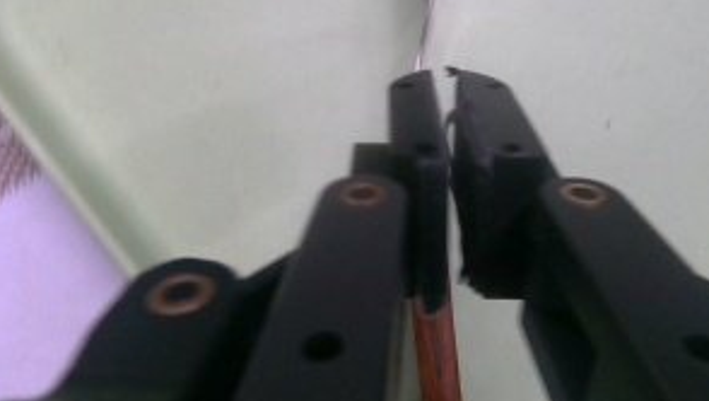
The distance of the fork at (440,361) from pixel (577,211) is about 6.0 cm.
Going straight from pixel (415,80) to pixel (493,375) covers 8.4 cm.
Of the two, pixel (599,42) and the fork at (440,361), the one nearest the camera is the fork at (440,361).
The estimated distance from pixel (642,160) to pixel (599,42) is 4.0 cm.
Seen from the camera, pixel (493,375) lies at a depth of 14.3 cm.
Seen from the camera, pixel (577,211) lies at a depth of 7.3 cm.
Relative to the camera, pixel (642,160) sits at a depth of 15.4 cm.
